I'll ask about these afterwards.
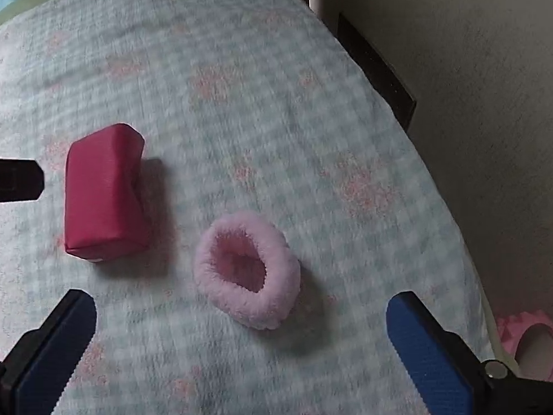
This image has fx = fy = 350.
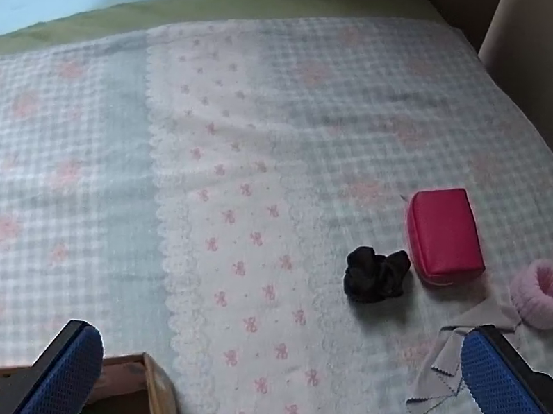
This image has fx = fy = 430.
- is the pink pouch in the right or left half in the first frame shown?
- left
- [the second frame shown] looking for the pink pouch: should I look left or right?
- right
